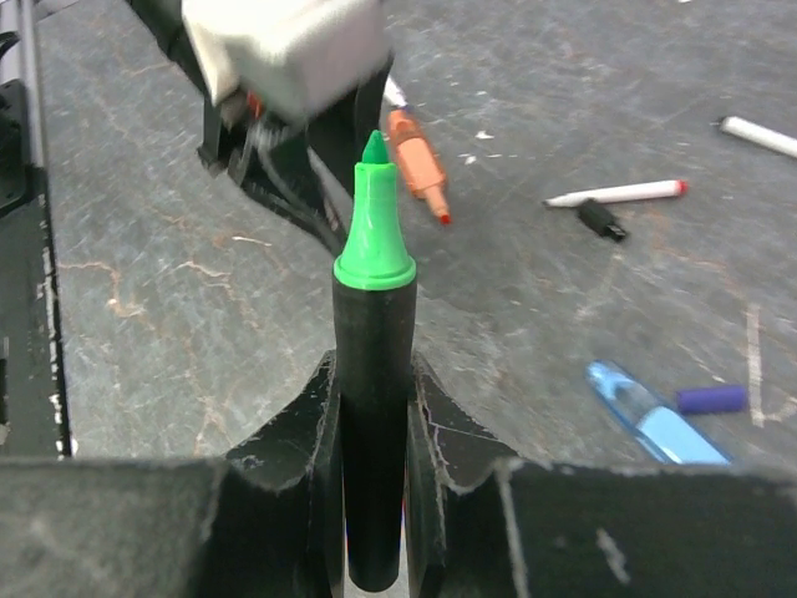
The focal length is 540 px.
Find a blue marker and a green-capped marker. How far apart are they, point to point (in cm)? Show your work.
Blue marker: at (666, 435), depth: about 26.3 cm
Green-capped marker: at (372, 292), depth: about 9.7 cm
Gap in the image plane: about 15.7 cm
Depth gap = 26.3 - 9.7 = 16.6 cm
Total distance = sqrt(gap in the image plane^2 + depth gap^2) = sqrt(15.7^2 + 16.6^2) = 22.8 cm
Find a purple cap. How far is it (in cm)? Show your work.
Location: (721, 399)
Edge pixels: (677, 402), (746, 397)
Apparent span = sqrt((746 - 677)^2 + (402 - 397)^2) = 69 px
True span: about 3.3 cm
Depth = focal length * true span / apparent span = 540 * 3.3 / 69 = 25.8 cm
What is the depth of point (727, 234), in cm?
32.0
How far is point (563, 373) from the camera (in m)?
0.303
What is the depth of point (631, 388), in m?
0.281
